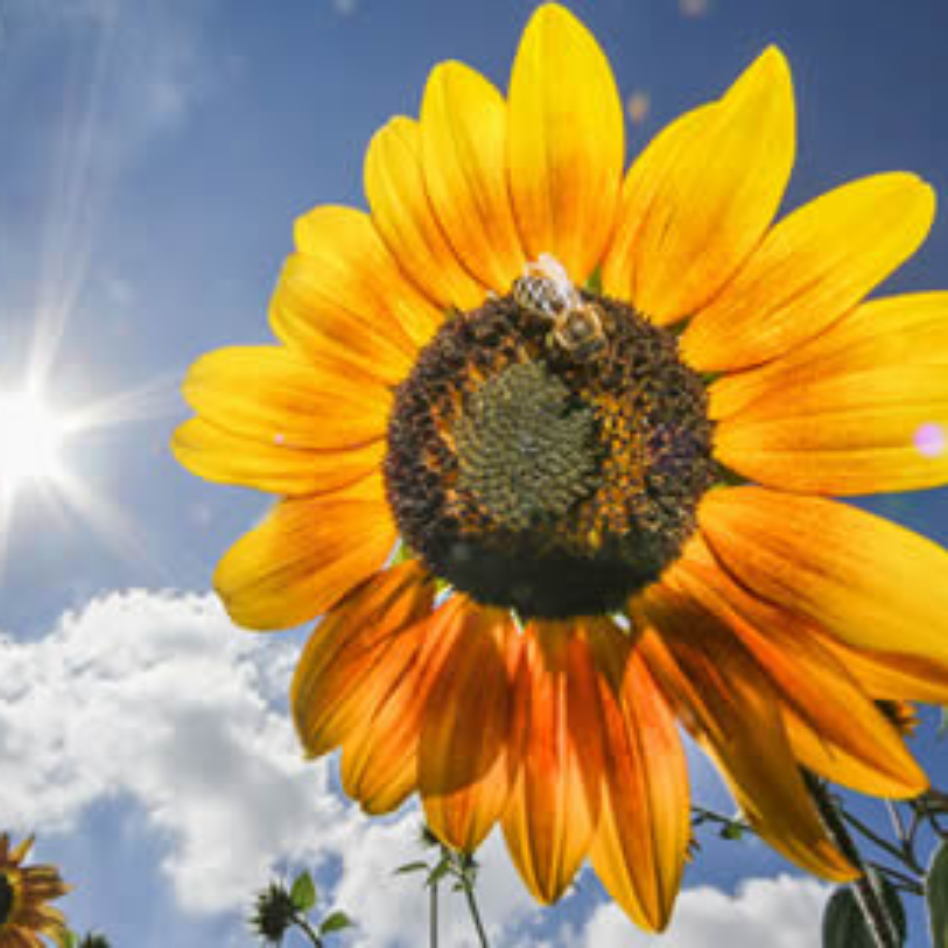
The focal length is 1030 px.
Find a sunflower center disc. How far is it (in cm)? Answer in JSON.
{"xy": [547, 460], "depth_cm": 15.3}
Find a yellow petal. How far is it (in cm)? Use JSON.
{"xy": [890, 428], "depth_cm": 13.7}
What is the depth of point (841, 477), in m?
0.143
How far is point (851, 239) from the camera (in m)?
0.144
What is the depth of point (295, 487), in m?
0.193
